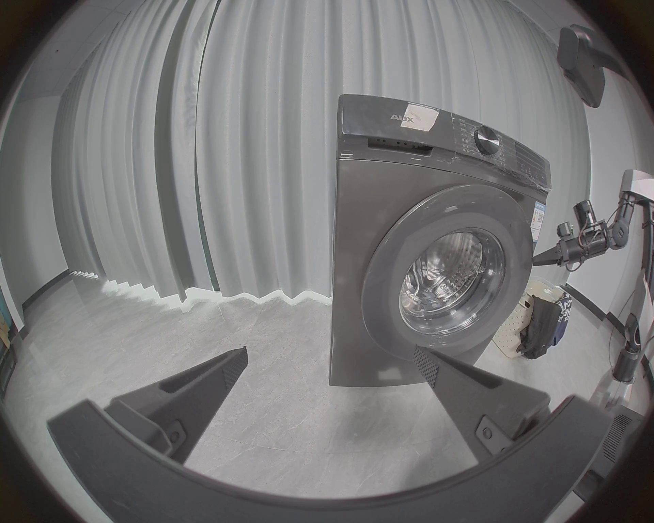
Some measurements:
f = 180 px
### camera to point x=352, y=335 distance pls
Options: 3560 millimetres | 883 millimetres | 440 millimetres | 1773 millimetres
440 millimetres

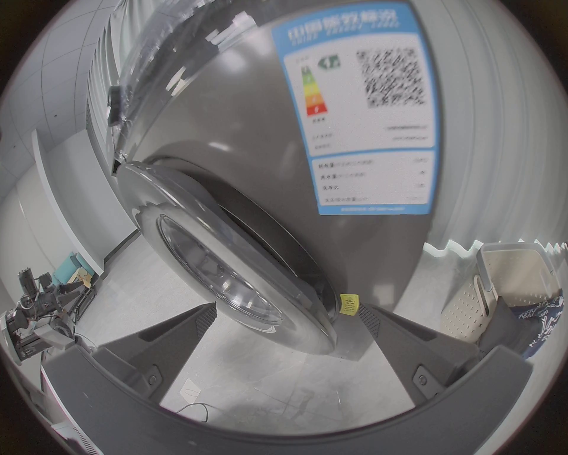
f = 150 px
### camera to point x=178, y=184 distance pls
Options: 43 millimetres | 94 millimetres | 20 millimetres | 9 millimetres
94 millimetres

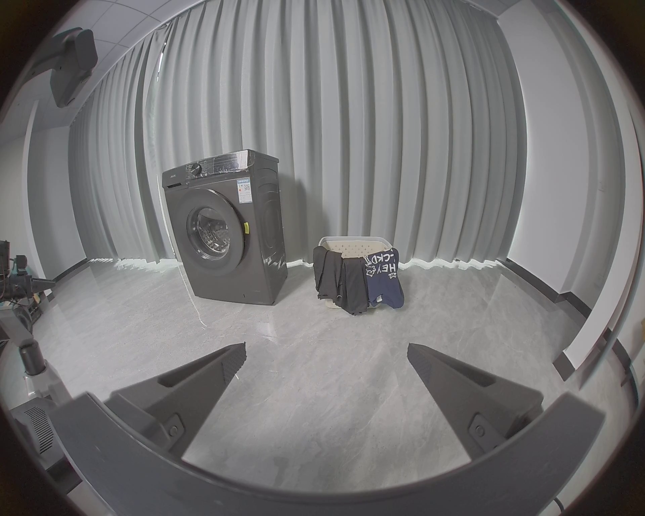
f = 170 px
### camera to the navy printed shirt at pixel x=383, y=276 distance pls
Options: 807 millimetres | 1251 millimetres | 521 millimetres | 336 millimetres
807 millimetres

